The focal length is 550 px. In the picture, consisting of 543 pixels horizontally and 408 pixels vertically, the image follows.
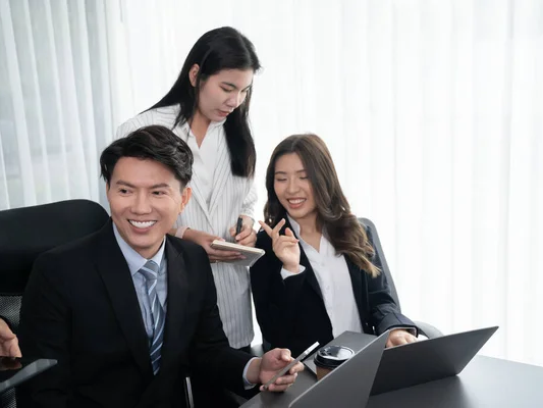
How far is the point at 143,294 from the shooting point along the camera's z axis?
4.41 feet

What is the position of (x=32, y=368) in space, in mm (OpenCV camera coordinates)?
(-400, 275, 917)

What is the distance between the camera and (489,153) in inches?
86.9

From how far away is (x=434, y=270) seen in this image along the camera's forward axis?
7.86 feet

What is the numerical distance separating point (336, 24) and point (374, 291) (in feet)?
4.21

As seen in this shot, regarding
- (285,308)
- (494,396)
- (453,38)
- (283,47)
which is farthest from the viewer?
(283,47)

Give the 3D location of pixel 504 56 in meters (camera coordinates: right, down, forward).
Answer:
(0.90, -0.57, 2.11)

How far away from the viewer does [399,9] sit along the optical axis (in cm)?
229

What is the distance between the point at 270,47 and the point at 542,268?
1.56 meters

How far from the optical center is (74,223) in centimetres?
151

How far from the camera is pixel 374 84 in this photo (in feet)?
7.86

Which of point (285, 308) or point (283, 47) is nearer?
point (285, 308)

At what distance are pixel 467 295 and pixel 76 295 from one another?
1.69m

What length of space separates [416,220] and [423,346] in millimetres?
1338

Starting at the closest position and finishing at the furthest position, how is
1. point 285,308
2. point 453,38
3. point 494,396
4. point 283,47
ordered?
point 494,396 → point 285,308 → point 453,38 → point 283,47

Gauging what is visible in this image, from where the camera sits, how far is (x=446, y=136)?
89.9 inches

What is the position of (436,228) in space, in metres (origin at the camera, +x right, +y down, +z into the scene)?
(0.71, 0.11, 2.36)

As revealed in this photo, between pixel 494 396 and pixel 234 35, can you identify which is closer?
pixel 494 396

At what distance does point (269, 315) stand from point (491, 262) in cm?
106

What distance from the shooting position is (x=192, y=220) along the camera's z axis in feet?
6.01

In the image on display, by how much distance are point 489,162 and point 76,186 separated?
1.85 m

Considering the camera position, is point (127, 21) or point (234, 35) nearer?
point (234, 35)

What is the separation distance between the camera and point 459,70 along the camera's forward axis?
2.21m
